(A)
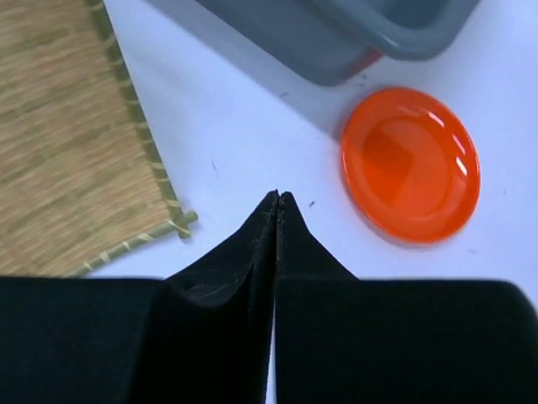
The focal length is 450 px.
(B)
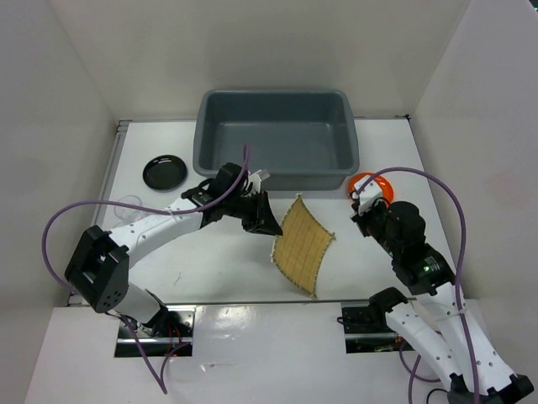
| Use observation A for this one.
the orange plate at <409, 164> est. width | 0.15 meters |
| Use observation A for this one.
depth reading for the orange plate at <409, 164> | 0.44 meters |
